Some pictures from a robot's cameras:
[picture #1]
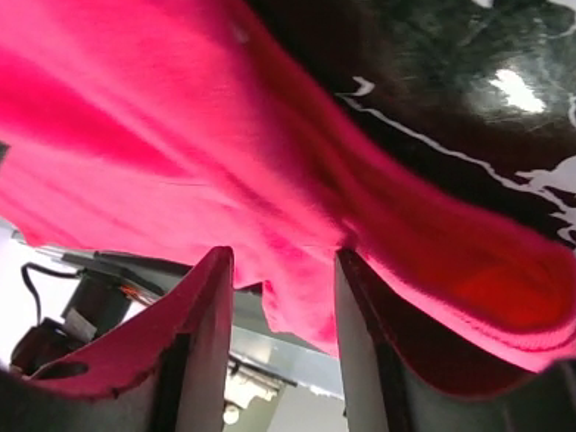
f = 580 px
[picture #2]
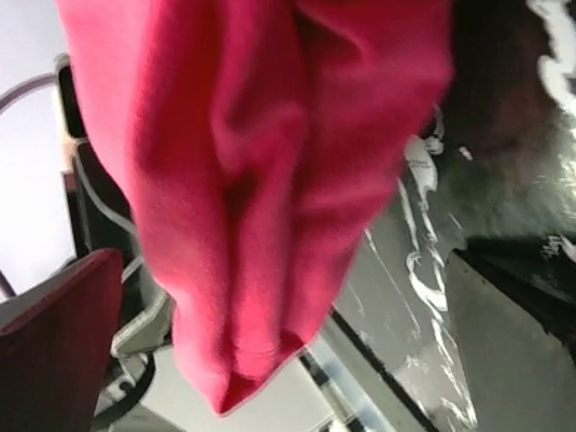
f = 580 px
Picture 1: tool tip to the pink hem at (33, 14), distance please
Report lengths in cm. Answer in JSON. {"result_cm": 8.0}
